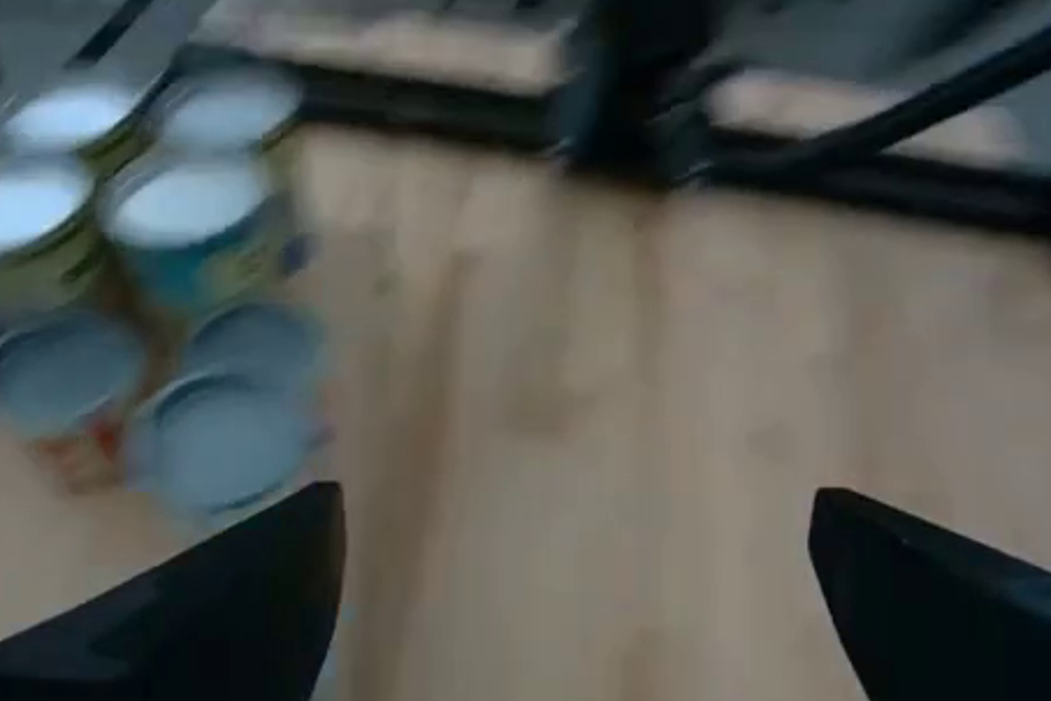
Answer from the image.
Set the gripper width for the tuna can at [189, 219]: how wide is it? Round it. Spell it out.
Seven centimetres

So how far away from us is the tuna can at [189, 219] in this picture? Round it. Spell it out.
Thirty-one centimetres

